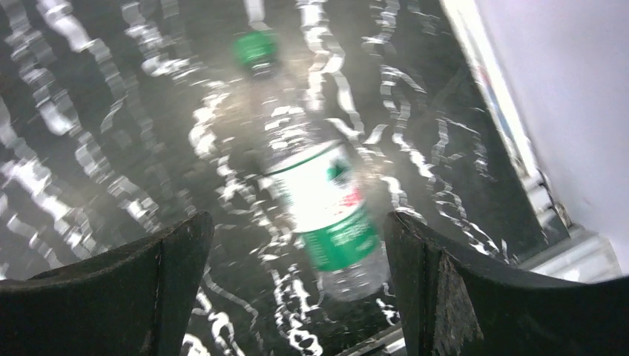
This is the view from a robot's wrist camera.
Looking at the gripper, you'd find the cap at pixel (254, 46) off to the left in this shot.
The correct sideways move for the gripper to avoid the green label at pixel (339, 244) is to the left.
Vertical direction of the green label from the cap at pixel (254, 46) in the frame: down
